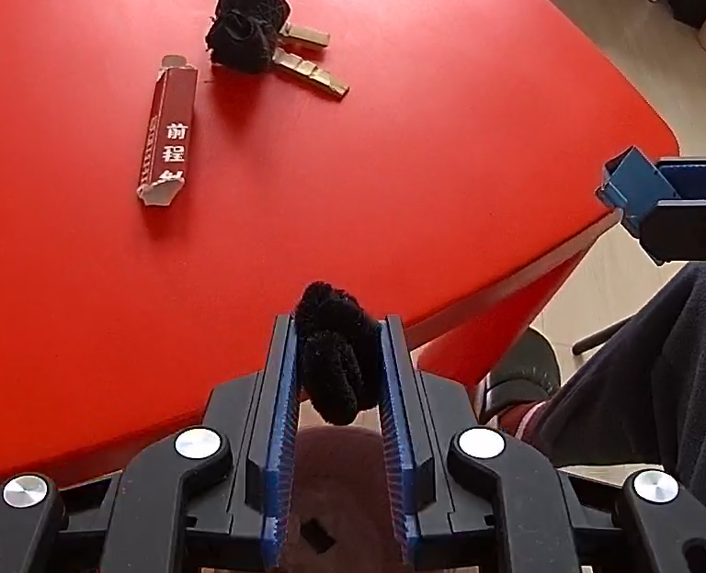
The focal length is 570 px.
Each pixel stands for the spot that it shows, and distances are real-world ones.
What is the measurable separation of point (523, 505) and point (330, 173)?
0.740 feet

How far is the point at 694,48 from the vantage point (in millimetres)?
1426

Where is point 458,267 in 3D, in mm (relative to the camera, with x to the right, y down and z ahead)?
(50, -8, 264)

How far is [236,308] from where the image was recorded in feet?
0.76

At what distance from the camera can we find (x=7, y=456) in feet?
0.59

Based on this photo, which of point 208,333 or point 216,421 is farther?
point 208,333

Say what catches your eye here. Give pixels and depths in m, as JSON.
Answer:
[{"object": "black crumpled wad", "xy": [244, 19], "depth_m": 0.270}, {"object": "red carton", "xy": [170, 145], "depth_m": 0.246}, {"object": "black fuzzy wad", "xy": [327, 362], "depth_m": 0.114}]

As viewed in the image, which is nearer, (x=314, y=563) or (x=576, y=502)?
(x=576, y=502)

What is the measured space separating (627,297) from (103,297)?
893 mm

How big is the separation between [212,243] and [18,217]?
9.4 centimetres

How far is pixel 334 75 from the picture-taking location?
0.31 m

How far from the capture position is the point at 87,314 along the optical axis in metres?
0.22

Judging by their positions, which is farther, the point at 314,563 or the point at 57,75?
the point at 314,563

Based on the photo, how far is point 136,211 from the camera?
0.798 ft

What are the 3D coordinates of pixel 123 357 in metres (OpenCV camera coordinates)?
(-0.090, 0.030, 0.211)

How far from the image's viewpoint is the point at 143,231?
0.784 ft

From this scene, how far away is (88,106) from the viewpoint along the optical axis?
0.869 feet

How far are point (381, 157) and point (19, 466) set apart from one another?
0.735 ft
